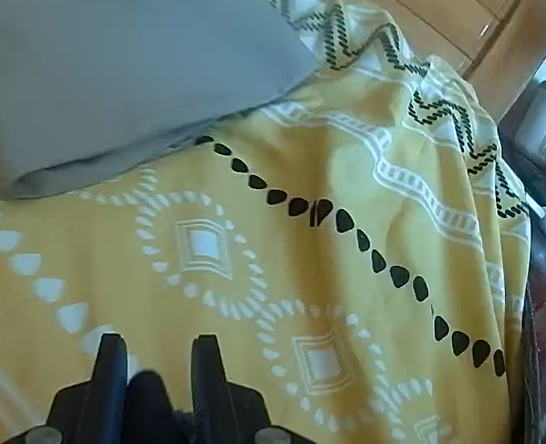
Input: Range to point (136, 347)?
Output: 18.5 cm
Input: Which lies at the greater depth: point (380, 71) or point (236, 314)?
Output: Point (380, 71)
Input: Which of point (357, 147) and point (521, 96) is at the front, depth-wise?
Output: Point (357, 147)
